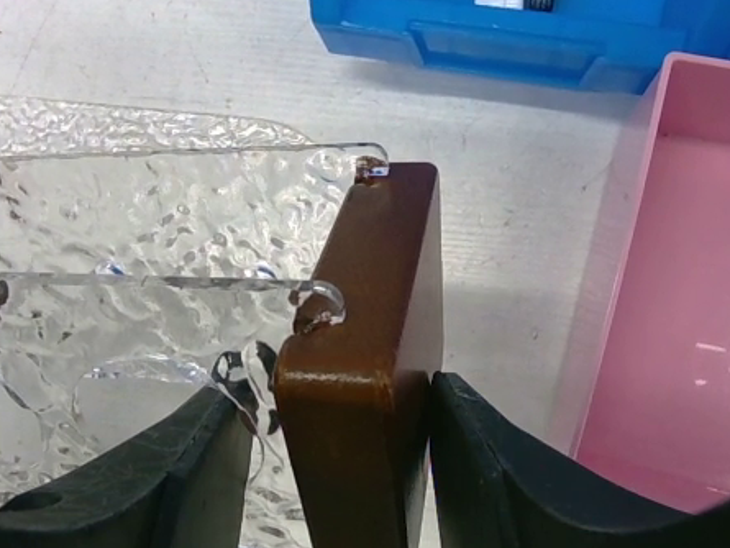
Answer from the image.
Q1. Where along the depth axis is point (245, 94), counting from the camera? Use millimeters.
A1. about 321mm

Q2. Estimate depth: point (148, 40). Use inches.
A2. about 13.1in

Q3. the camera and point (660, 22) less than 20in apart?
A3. yes

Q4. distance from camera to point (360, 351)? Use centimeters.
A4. about 9.6cm

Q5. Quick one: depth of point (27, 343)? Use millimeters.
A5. about 116mm

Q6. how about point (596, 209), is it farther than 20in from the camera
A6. no

